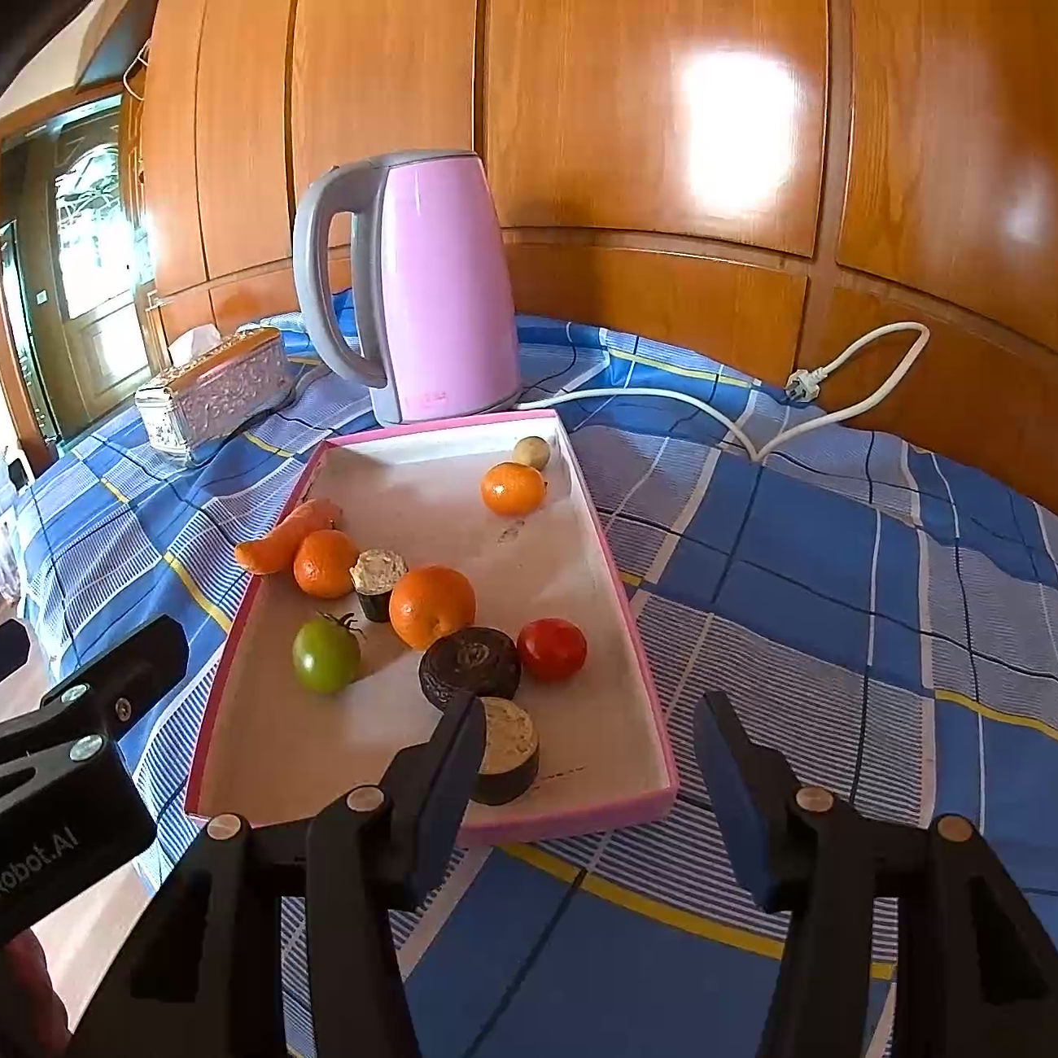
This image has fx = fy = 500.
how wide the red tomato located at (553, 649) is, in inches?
1.1 inches
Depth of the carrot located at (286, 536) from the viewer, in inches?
9.2 inches
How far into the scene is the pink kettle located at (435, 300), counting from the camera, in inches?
12.9 inches
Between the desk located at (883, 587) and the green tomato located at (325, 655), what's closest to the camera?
the green tomato
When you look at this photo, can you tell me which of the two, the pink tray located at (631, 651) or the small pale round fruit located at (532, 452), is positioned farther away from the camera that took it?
the small pale round fruit
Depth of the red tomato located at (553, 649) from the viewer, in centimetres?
20.6 centimetres
